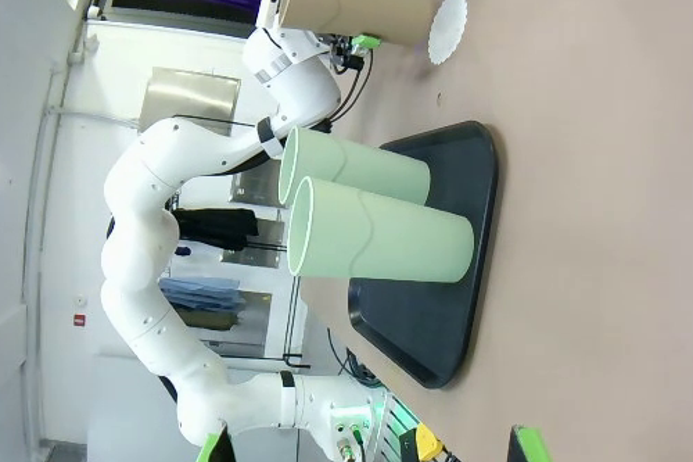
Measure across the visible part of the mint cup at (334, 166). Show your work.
True size ≈ 16.6 cm
Edge pixels: (280, 166), (427, 166)
Size in the image = 427 - 280 = 147 px
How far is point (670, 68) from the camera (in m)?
0.246
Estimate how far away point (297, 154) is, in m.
0.484
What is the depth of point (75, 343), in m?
4.007
